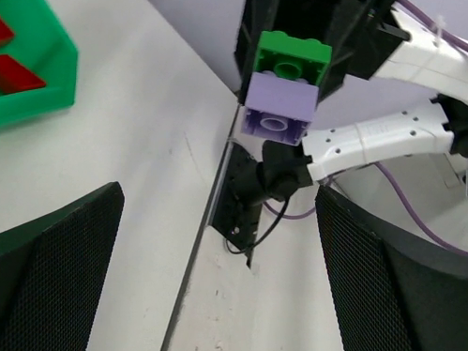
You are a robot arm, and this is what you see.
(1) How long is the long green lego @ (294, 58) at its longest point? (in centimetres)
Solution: 3.2
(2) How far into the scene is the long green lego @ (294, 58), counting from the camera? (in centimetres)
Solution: 16.3
